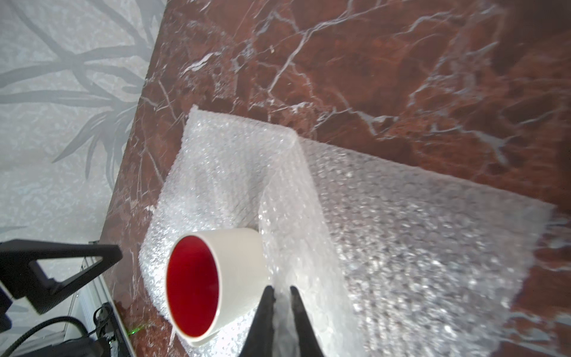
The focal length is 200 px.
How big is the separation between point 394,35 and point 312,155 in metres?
0.129

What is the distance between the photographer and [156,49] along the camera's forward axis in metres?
0.482

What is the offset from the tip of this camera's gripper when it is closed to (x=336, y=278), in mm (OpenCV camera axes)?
(53, 36, 94)

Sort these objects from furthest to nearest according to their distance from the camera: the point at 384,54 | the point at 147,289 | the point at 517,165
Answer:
the point at 147,289
the point at 384,54
the point at 517,165

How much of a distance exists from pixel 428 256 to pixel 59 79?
71.3cm

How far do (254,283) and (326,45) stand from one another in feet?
0.813

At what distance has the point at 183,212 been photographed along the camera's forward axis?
0.322 m

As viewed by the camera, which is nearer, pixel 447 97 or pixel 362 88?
pixel 447 97

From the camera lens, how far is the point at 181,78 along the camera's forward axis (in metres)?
0.401

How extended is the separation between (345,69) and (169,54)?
41.6cm

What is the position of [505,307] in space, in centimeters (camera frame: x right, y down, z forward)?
(14.9, 7.8, 13.2)

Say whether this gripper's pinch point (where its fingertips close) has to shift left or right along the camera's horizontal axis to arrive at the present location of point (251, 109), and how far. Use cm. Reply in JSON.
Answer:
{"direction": "left", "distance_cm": 3.9}

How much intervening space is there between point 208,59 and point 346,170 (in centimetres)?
31.5

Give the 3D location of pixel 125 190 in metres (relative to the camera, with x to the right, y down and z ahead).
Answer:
(-0.374, 0.025, 0.487)

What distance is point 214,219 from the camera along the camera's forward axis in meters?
0.285

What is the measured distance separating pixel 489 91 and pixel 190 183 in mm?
350

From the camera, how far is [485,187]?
0.471 feet

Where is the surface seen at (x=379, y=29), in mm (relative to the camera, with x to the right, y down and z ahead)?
(100, -139, 198)

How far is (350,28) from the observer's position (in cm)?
21.5

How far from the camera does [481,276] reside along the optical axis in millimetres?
139

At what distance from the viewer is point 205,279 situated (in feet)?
0.741

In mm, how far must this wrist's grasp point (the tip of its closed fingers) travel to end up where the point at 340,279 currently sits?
116

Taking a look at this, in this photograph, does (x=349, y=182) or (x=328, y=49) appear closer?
(x=349, y=182)

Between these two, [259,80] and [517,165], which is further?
[259,80]

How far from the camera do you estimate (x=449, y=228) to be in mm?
152

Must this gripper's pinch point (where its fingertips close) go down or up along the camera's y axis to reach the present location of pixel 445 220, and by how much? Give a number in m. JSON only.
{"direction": "up", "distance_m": 0.022}

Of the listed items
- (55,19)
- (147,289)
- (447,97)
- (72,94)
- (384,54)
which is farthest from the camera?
(72,94)
